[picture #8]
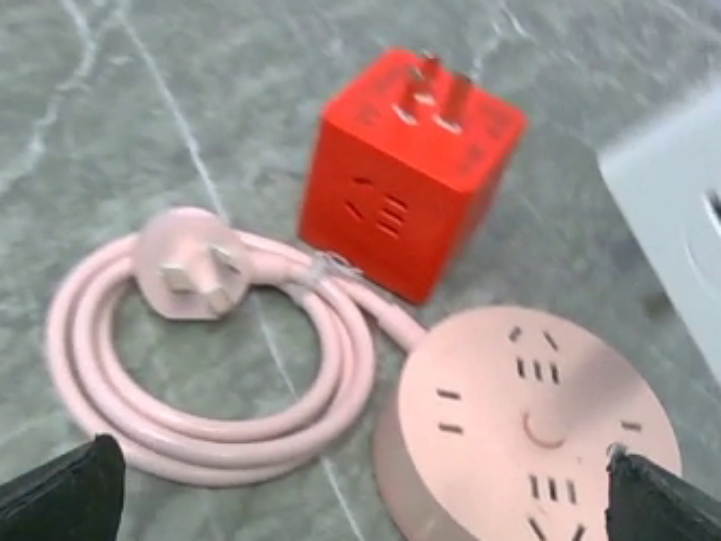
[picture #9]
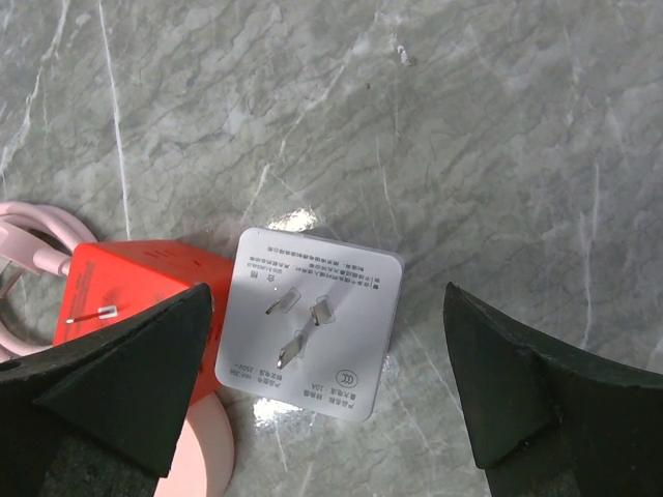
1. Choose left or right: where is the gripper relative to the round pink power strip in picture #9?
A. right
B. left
A. right
